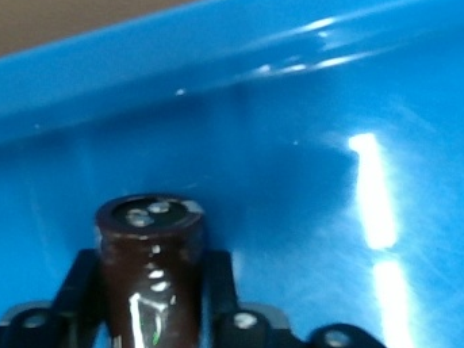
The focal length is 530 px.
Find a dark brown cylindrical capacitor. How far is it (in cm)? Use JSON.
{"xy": [149, 234], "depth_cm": 13.0}
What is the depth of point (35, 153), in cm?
15.3
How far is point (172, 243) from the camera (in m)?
0.131
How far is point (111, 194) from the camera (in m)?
0.154
